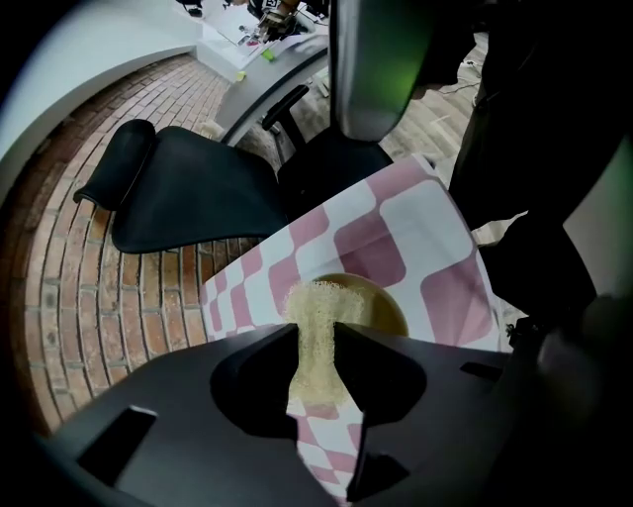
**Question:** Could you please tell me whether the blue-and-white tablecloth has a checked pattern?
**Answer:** The tablecloth does have a checked pattern, but it is pink and white rather than blue and white.

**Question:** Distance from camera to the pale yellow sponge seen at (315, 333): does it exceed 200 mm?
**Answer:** No.

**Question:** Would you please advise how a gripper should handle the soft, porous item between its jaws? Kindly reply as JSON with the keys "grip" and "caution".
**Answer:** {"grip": "close the jaws gently around the middle", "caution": "avoid squeezing too hard, as it may deform or tear"}

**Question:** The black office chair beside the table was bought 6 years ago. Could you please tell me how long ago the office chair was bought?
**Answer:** 6 years ago

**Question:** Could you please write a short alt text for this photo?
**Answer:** A gripper holds a pale, porous item over a bowl on a table with a patterned cloth, with chairs nearby.

